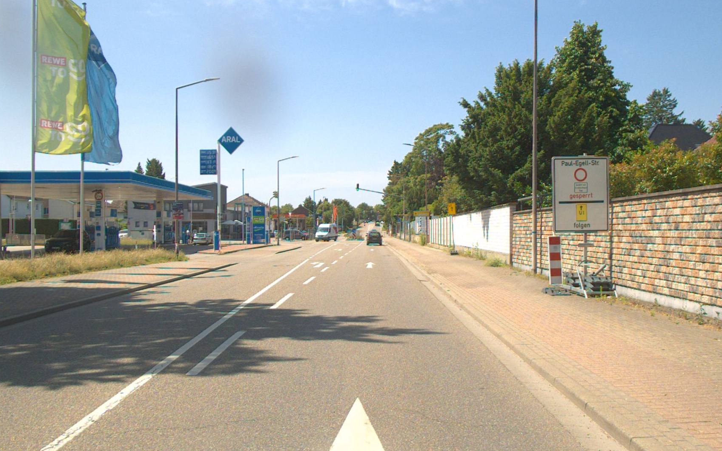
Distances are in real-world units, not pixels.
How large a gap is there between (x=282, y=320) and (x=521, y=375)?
5.21m

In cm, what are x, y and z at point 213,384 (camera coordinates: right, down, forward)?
(-144, 149, 675)

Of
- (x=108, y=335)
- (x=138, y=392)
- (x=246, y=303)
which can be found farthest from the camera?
(x=246, y=303)

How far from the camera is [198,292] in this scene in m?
17.8

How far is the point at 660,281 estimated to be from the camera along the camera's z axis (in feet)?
41.8

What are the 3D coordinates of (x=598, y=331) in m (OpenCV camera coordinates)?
(3.36, 1.43, 9.66)

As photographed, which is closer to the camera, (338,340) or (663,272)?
(338,340)

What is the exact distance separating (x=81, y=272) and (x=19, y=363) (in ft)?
55.8

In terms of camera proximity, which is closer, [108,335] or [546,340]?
[546,340]

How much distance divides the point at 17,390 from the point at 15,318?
6.09 meters

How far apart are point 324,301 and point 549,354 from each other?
739 cm

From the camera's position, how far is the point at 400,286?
19.4 m

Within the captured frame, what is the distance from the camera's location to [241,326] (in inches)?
426

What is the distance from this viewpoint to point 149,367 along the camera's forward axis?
7654mm

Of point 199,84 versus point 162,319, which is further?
point 199,84

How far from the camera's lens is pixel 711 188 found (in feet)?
35.5

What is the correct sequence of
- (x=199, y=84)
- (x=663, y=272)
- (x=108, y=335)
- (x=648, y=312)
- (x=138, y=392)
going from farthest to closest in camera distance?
(x=199, y=84) > (x=663, y=272) > (x=648, y=312) > (x=108, y=335) > (x=138, y=392)

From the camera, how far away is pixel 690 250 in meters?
11.5

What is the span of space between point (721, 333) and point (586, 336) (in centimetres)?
176

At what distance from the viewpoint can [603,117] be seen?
34189 millimetres

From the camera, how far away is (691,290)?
37.6 ft

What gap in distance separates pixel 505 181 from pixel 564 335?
63.6 ft

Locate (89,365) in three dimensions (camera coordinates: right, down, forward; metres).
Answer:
(-3.14, 1.55, 8.01)
